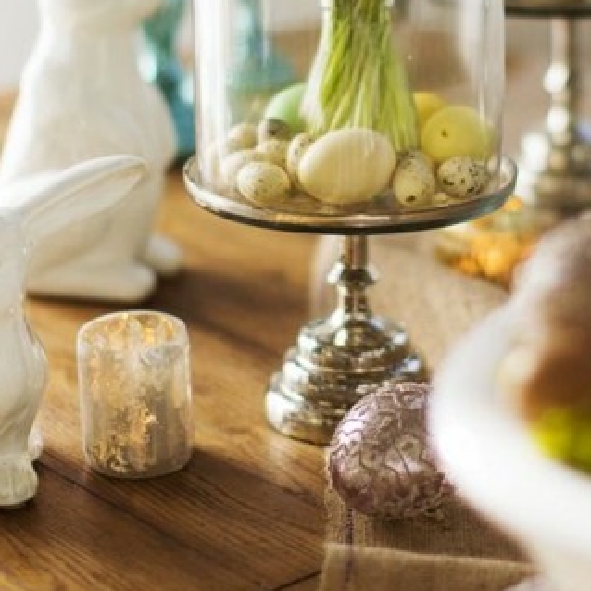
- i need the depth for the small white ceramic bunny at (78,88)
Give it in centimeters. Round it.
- Roughly 160 centimeters
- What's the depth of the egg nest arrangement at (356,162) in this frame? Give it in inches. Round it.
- Roughly 55 inches
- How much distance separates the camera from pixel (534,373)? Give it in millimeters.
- Roughly 1071 millimeters
